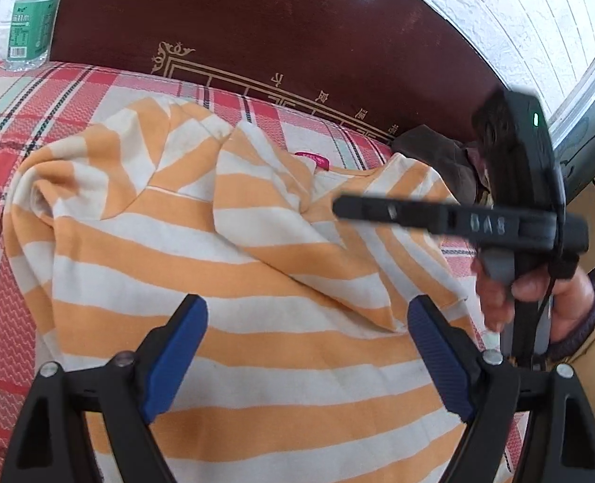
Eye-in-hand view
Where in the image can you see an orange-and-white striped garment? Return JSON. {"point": [271, 303]}
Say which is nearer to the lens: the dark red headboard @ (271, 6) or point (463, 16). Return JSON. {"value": "dark red headboard @ (271, 6)"}
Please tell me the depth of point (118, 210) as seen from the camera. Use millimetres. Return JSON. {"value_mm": 154}
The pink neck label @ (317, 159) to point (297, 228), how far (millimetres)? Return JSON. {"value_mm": 124}
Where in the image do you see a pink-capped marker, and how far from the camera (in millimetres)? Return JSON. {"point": null, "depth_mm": null}
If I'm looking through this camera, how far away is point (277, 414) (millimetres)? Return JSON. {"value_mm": 132}
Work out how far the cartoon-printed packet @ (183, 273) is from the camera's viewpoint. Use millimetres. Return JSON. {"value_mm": null}
